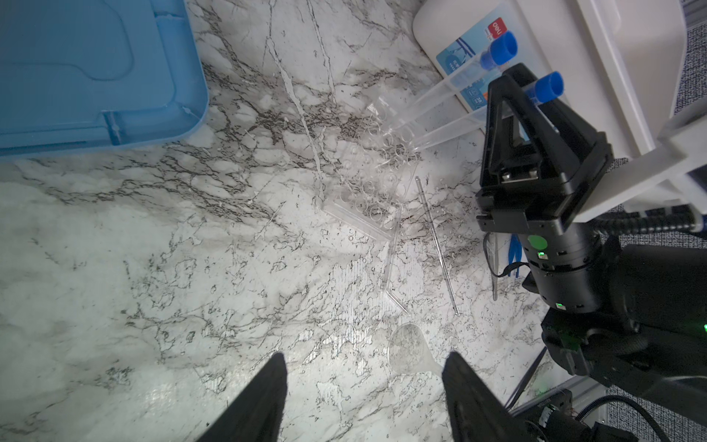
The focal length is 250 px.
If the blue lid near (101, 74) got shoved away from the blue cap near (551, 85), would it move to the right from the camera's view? no
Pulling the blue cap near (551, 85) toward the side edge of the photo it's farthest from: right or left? left
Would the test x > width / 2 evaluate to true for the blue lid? no
